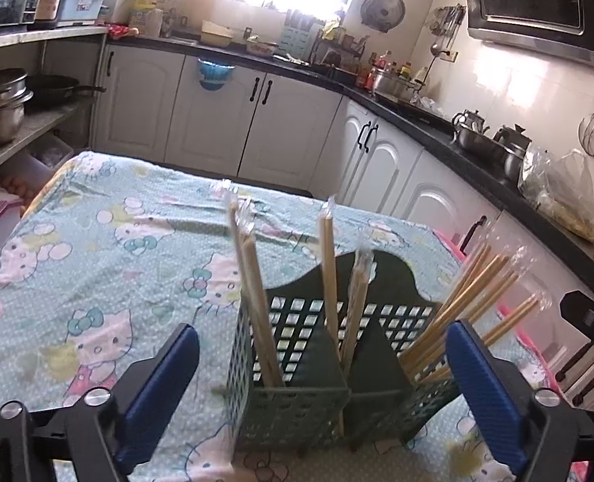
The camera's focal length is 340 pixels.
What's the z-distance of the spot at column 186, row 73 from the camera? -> Roughly 56.7 in from the viewpoint.
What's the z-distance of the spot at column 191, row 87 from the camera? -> Roughly 58.5 in from the viewpoint.
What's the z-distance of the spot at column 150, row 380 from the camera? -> Roughly 3.1 in from the viewpoint.
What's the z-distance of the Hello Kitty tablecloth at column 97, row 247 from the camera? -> Roughly 14.5 in from the viewpoint.
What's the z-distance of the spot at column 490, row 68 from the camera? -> Roughly 53.3 in from the viewpoint.
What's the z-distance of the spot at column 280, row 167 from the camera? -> Roughly 72.0 in from the viewpoint.
